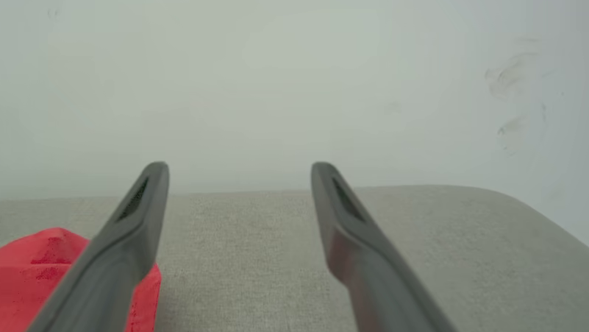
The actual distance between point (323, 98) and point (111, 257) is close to 22 inches.
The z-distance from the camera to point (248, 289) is 12 inches.
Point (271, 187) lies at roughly 26 inches from the camera.
